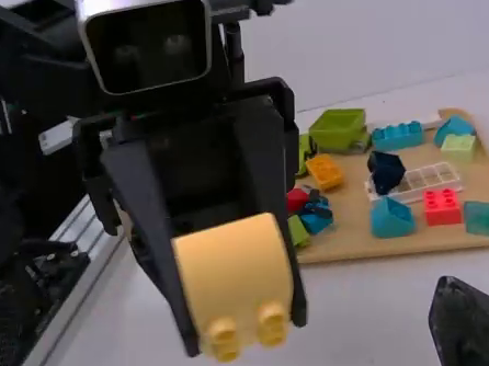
Query: How far apart are the fingertips and the yellow block at 234,263? Reply in plain English.
Result: It measures 3.3 centimeters.
